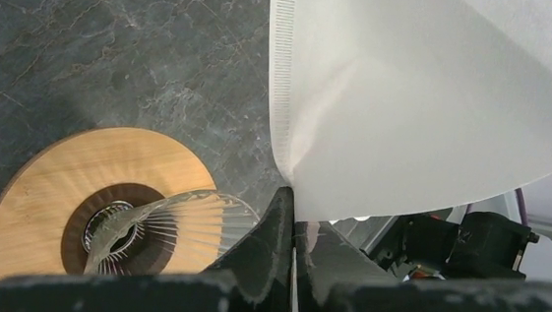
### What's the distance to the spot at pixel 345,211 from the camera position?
13 centimetres

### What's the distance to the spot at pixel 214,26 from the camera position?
36 centimetres

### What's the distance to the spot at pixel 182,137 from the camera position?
35 centimetres

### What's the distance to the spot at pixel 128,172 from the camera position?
23 centimetres

